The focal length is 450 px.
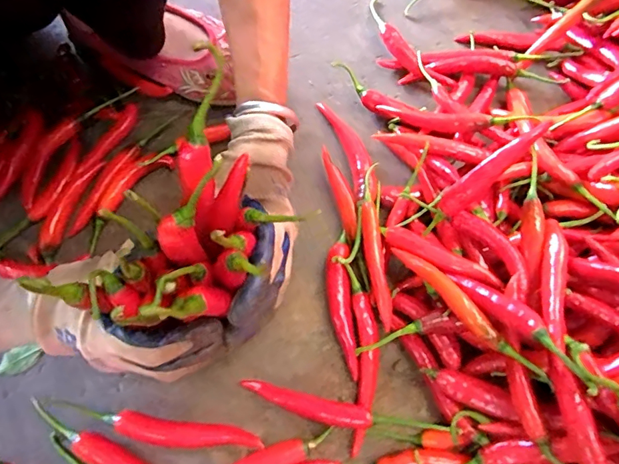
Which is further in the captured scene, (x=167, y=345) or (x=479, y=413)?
(x=479, y=413)

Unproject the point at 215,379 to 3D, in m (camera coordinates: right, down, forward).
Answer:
(-0.077, 0.123, 0.382)

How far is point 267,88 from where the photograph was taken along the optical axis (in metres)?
0.355

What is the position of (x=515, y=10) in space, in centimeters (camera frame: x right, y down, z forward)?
(24.4, -26.2, 50.7)

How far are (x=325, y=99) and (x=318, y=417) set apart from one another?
308 millimetres

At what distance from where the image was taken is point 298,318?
0.394m

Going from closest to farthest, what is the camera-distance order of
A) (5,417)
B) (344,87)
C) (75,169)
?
1. (5,417)
2. (75,169)
3. (344,87)

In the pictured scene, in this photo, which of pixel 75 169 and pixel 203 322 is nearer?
pixel 203 322

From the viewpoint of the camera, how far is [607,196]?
36.0 cm

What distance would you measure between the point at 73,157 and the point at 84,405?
225 mm

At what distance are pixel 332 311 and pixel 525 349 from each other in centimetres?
15.3

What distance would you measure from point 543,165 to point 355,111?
19.2cm

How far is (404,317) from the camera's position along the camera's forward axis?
38.0cm

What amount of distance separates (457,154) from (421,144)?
1.41 inches

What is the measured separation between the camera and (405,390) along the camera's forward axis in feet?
1.233

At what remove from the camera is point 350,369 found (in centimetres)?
37.2

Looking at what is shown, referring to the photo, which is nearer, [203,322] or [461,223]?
[203,322]

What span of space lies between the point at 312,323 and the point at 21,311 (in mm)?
213

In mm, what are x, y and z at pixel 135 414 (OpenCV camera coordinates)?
(-138, 146, 371)

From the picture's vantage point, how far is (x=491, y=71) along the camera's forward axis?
45.8 centimetres

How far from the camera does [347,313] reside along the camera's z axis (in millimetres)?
385

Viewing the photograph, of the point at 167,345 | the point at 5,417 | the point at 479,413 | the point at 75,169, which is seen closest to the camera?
the point at 167,345

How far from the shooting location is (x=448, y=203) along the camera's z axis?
36.5 cm
